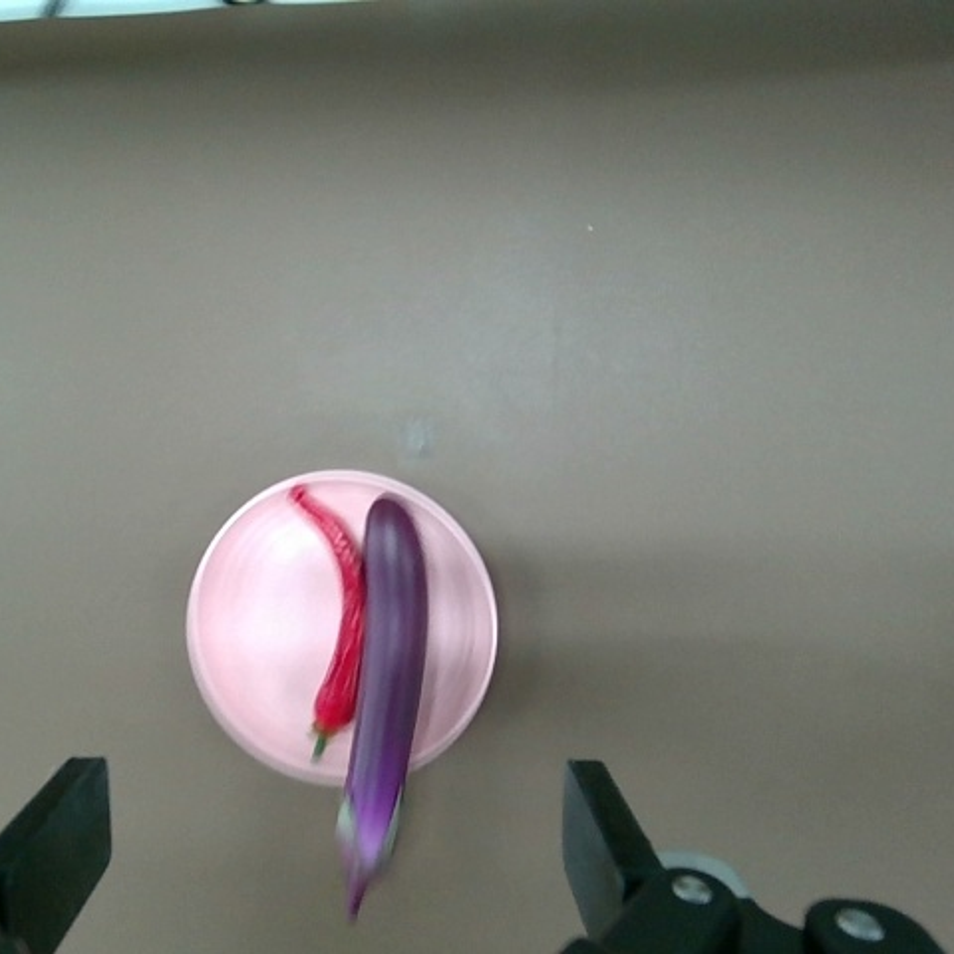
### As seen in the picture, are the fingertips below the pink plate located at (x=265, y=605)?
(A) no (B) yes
(B)

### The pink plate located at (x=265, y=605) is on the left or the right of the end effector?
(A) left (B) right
(A)

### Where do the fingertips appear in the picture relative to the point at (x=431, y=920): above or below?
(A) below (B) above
(B)

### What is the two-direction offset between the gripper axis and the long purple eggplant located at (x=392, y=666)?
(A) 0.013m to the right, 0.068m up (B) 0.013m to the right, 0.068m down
(B)

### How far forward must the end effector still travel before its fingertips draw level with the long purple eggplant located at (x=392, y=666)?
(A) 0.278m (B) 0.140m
(A)

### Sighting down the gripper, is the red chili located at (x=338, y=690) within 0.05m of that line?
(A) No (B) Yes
(A)

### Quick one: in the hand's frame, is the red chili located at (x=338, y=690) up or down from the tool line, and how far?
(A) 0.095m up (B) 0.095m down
(B)

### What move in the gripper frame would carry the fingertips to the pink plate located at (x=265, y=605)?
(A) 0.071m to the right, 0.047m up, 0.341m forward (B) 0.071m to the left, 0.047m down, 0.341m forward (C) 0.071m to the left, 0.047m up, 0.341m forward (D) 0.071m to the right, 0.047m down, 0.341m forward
(B)

